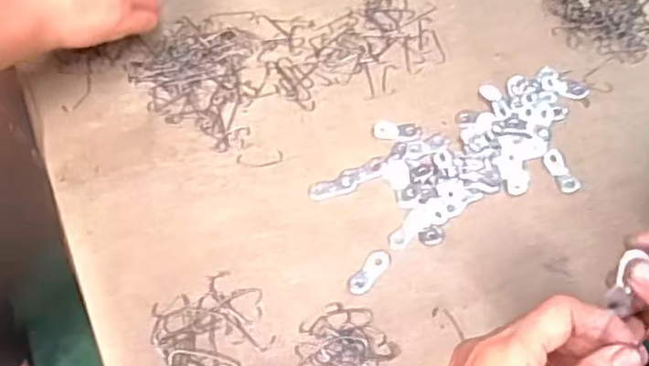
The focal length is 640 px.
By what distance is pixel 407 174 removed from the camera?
51.4cm

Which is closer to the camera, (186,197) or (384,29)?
(186,197)

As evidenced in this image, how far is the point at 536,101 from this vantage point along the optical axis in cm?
54.0

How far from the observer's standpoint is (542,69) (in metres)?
0.560

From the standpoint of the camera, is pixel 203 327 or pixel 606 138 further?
pixel 606 138

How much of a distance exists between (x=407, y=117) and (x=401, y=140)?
26mm

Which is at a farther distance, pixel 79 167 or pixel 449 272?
pixel 79 167

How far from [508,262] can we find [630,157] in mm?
136

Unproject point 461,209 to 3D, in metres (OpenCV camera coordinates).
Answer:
(0.106, 0.021, 0.499)

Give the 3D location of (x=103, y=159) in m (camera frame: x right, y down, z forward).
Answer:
(-0.185, -0.020, 0.540)

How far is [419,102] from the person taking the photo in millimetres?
554

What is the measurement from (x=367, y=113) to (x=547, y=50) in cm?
17.2

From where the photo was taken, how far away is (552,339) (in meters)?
0.279

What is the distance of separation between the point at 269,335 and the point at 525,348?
0.231m

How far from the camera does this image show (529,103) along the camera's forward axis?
0.539 m

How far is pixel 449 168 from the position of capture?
51.3 centimetres

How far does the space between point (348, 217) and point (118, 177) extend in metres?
0.193

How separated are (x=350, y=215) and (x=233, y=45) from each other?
0.653ft

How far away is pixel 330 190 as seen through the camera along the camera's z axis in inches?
20.24

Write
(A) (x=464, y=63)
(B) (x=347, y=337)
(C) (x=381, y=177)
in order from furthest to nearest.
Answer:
(A) (x=464, y=63) > (C) (x=381, y=177) > (B) (x=347, y=337)

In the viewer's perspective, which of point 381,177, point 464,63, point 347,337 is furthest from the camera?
point 464,63

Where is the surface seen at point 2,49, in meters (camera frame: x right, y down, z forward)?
(-0.236, -0.097, 0.473)

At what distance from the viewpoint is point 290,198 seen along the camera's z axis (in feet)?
1.694
